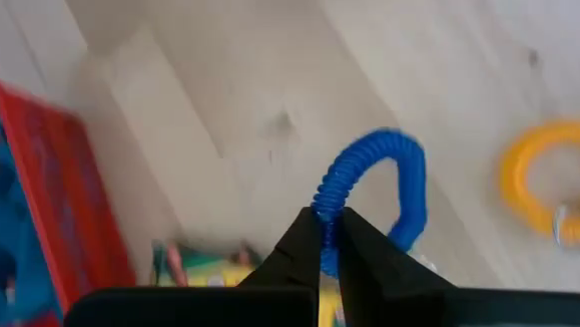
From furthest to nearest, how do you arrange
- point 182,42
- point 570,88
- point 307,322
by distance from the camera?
point 182,42 → point 570,88 → point 307,322

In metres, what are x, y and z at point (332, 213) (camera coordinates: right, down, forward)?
(0.013, 0.015, 0.100)

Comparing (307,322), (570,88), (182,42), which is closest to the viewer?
(307,322)

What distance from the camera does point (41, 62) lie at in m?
0.213

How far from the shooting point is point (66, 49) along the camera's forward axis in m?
0.208

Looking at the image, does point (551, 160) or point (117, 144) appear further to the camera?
point (117, 144)

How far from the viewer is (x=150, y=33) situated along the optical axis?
189mm

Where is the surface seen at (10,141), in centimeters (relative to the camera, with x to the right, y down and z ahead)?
(-12.7, -1.0, 14.6)

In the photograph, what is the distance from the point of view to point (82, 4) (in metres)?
0.203

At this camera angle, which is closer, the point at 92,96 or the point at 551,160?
the point at 551,160

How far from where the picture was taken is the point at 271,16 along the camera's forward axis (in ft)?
0.553

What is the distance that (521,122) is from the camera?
0.139 m

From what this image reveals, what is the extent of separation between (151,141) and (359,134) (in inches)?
4.74

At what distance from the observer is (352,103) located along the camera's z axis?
15.9cm

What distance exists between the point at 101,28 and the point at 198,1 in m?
0.069

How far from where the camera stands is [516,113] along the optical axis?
139 millimetres

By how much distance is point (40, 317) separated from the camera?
0.183 metres

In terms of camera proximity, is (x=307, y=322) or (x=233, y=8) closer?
(x=307, y=322)

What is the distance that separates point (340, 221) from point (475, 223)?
86 millimetres

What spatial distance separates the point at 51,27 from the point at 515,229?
0.952ft

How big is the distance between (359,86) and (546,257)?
4.37 inches

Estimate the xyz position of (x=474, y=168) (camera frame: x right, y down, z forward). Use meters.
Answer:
(0.083, 0.002, 0.145)

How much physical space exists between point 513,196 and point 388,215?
54 mm
